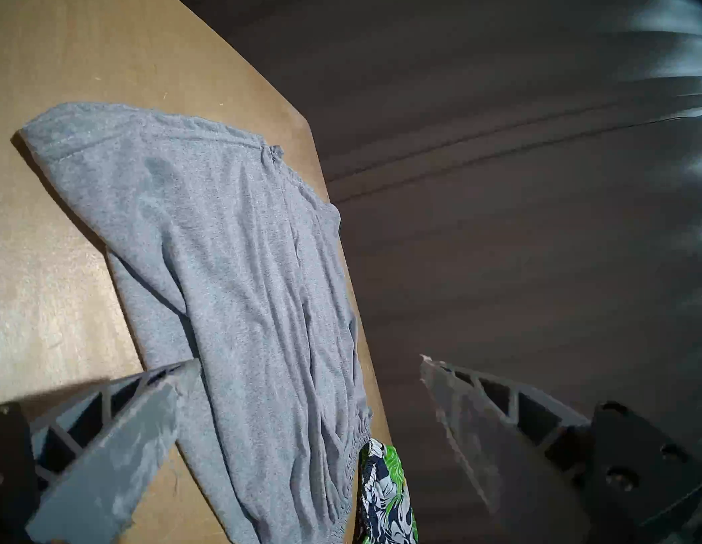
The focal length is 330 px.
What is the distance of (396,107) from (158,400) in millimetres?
1172

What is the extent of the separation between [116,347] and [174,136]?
0.146 metres

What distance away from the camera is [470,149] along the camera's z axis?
105.6cm

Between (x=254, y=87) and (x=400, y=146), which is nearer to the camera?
(x=254, y=87)

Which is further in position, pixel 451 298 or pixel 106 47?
pixel 451 298

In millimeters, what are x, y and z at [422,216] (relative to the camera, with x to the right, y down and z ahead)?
(244, -187, 1113)

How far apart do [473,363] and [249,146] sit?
3.508ft

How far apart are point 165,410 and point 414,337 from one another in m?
1.129

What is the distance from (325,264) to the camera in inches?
18.49

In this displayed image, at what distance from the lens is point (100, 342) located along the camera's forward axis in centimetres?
12.6

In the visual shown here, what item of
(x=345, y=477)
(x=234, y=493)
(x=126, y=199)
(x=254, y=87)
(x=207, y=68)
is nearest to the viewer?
(x=126, y=199)

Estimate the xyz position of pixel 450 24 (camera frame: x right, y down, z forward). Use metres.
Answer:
(0.345, -0.824, 1.005)

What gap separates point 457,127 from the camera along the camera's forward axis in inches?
41.43

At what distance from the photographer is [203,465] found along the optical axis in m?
0.162

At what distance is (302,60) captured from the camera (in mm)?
1097

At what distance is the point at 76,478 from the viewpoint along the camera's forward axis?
0.049m

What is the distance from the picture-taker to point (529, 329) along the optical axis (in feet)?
3.557

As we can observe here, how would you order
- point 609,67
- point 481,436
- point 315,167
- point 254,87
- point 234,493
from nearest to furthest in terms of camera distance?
point 481,436
point 234,493
point 254,87
point 315,167
point 609,67

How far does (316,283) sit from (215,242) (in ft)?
0.713

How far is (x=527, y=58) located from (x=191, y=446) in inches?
52.15

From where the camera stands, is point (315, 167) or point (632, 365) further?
point (632, 365)

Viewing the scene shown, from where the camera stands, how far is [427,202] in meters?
1.104

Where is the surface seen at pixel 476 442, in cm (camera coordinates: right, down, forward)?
(3.3, 4.5, 8.3)
